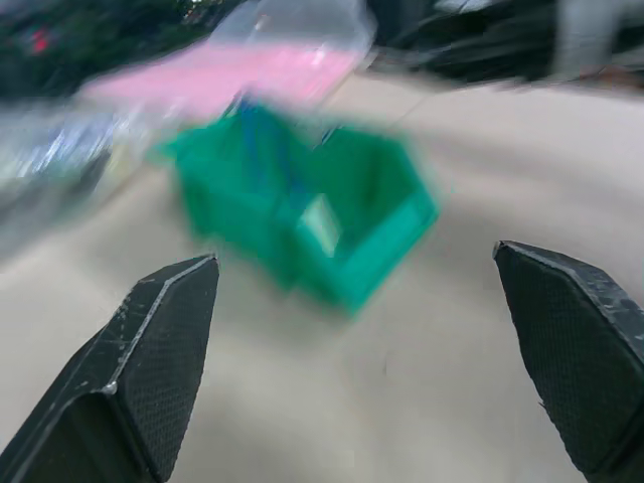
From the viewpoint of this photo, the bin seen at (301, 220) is 237 mm away.
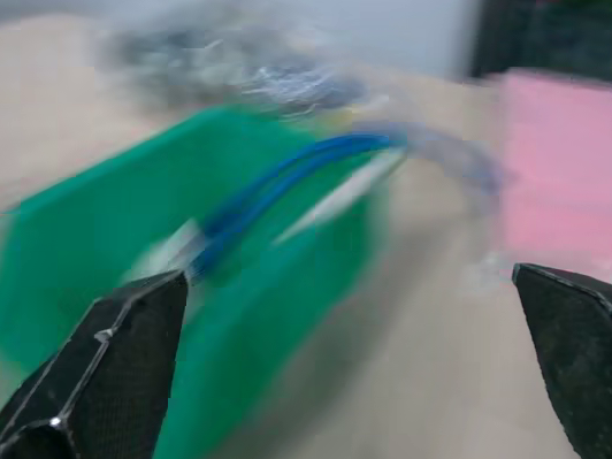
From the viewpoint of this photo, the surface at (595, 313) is 71 mm away.
